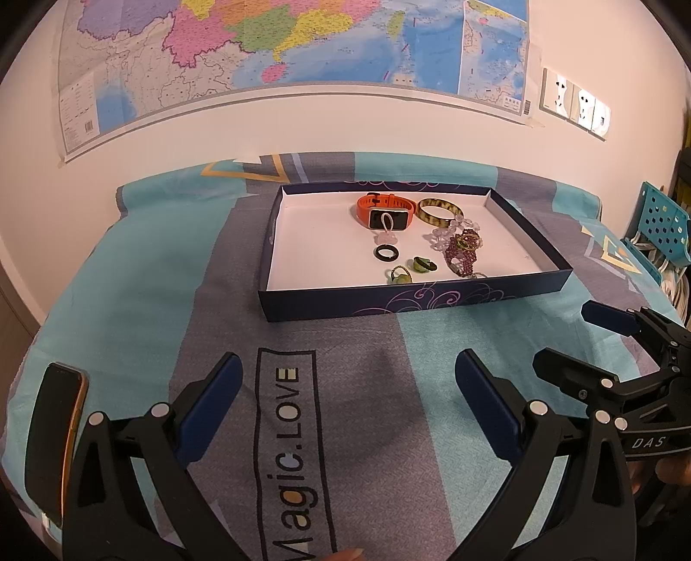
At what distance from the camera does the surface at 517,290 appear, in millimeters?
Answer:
That's 204 millimeters.
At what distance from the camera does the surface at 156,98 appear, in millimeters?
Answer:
That's 265 millimeters.
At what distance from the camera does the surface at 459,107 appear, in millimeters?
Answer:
That's 330 millimeters.
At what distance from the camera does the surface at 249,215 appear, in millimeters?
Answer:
That's 304 millimeters.
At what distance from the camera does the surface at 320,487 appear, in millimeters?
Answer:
That's 107 millimeters.
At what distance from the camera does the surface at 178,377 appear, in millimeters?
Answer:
That's 148 millimeters.
